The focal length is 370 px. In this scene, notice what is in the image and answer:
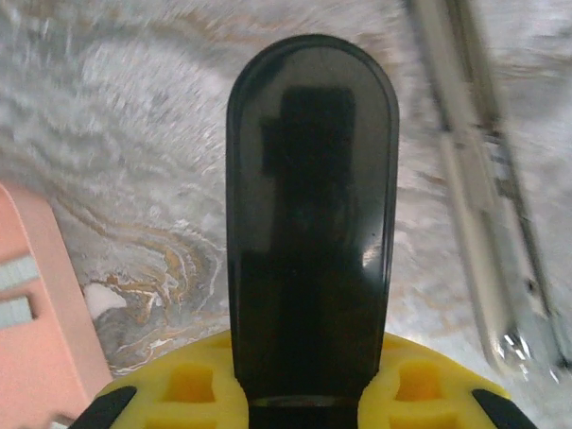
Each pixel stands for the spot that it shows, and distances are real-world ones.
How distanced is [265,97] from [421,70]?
0.627 ft

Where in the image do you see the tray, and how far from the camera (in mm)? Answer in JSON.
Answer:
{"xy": [47, 341], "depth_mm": 188}

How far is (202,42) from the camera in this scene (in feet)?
0.647

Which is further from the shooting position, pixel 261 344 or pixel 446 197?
pixel 446 197

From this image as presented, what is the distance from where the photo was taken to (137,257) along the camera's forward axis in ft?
0.640

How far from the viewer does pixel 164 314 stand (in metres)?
0.198

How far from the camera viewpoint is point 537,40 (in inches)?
8.74

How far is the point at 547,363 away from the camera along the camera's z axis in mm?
192

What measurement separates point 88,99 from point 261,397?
0.185 m

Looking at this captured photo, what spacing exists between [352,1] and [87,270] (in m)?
0.205

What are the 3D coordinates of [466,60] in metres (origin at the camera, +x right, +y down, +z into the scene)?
(0.093, -0.080, 0.187)

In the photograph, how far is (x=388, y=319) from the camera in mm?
213

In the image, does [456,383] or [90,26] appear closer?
[456,383]

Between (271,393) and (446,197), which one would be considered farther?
(446,197)

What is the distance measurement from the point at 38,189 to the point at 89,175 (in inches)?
1.00

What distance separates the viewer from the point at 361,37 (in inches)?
8.19

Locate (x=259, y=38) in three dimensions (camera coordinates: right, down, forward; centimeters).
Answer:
(-1.4, -9.6, 20.1)

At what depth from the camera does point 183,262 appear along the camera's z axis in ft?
0.651
